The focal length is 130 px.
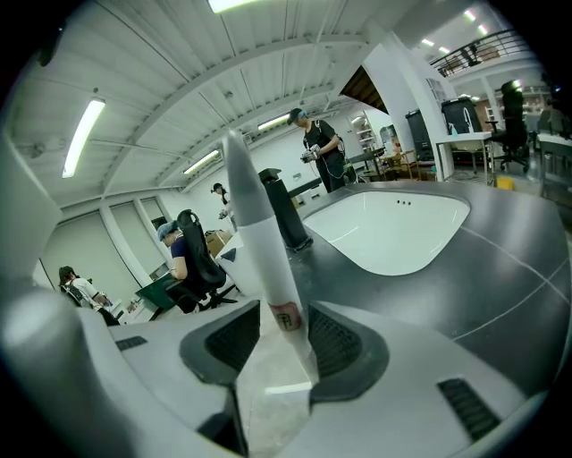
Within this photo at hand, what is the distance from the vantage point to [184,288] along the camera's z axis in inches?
40.41

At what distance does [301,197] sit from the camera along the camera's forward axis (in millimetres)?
4110

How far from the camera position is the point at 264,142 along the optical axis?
3854 mm

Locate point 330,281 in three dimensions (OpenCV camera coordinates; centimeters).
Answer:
(6.0, 6.3, 17.9)

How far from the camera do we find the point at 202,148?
263.9 centimetres

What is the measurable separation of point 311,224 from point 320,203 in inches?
6.91

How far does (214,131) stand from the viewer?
2.494 m

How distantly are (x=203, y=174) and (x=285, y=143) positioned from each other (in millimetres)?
2838

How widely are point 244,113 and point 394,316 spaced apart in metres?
3.850

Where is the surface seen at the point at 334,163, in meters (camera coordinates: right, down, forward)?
(0.562, -0.855, 1.433)

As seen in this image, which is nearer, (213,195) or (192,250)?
(192,250)

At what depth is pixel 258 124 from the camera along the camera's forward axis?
9.052ft

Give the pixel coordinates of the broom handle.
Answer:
(260, 242)

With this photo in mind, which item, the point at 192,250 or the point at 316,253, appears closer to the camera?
the point at 316,253

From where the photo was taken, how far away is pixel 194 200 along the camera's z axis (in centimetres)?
416.3

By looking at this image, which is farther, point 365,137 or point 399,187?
point 365,137

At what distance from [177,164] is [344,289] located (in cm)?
425.2

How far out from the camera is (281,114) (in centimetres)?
271.1
